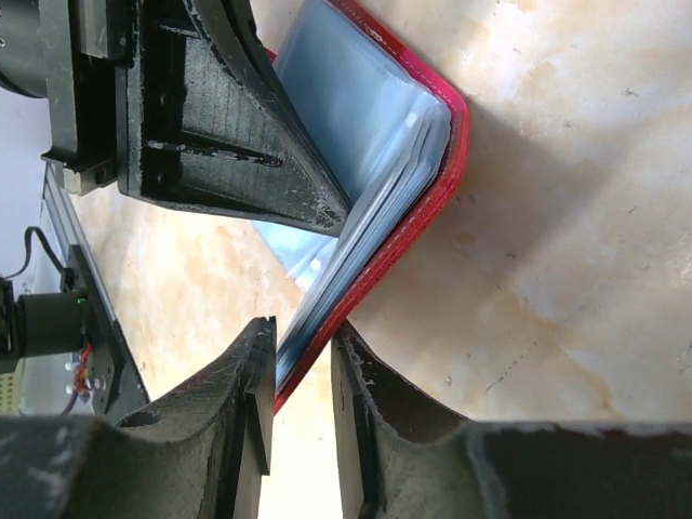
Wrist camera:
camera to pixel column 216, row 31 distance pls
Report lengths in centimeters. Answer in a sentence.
The scene depth at pixel column 216, row 31 is 14cm.
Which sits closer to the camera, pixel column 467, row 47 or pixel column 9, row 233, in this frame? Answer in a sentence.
Looking at pixel column 467, row 47 and pixel column 9, row 233, the camera sits closer to pixel column 467, row 47.
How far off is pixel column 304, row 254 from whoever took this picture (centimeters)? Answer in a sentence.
Pixel column 304, row 254 has a depth from the camera of 20cm.
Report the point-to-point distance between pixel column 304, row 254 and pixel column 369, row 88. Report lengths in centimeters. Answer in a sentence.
The vector from pixel column 304, row 254 to pixel column 369, row 88 has a length of 7cm.
